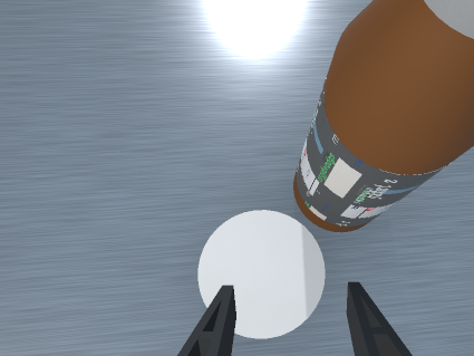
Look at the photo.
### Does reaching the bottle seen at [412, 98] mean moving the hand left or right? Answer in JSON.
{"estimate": "right"}

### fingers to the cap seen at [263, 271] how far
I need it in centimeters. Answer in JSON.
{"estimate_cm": 1.9}

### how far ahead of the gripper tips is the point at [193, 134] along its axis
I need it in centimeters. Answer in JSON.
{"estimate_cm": 7.6}

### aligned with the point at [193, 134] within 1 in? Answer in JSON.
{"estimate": false}

